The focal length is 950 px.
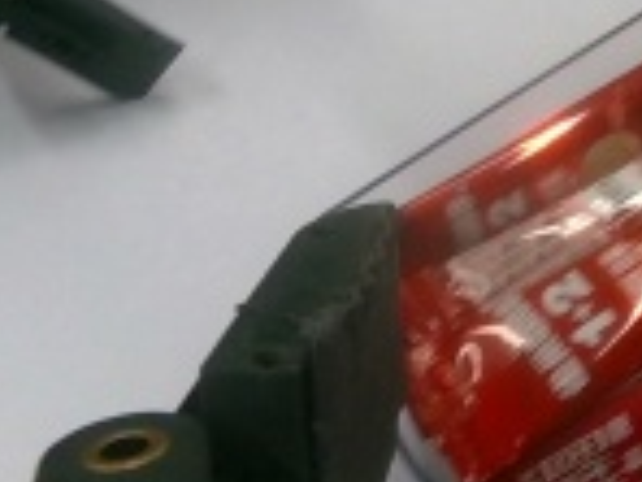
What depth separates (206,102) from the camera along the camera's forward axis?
0.288 m

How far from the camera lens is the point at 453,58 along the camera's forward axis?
0.290 m

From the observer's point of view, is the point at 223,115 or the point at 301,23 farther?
the point at 301,23

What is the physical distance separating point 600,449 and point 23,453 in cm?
12.5

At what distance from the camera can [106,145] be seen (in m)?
0.277

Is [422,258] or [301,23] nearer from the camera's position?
[422,258]

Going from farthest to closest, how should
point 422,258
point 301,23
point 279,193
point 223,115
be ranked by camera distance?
point 301,23 → point 223,115 → point 279,193 → point 422,258

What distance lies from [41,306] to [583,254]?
0.451 feet

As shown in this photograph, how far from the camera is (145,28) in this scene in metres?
0.275

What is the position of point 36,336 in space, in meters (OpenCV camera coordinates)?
(-0.062, 0.021, 0.232)

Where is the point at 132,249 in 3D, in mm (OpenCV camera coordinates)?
(-44, 2, 248)

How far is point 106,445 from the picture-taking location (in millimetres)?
72

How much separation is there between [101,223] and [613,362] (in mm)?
155

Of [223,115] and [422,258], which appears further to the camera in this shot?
[223,115]

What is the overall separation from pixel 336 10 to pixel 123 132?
0.267 ft

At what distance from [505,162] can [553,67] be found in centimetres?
13.1

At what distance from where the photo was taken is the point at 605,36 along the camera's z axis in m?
0.278

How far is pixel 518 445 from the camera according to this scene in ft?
0.453

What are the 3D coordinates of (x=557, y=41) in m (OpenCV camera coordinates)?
(0.075, -0.063, 0.290)

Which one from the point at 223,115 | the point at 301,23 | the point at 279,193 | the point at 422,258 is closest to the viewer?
the point at 422,258

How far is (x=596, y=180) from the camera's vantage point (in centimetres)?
16.5

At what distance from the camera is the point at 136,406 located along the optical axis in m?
0.218

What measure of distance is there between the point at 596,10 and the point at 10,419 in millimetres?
207
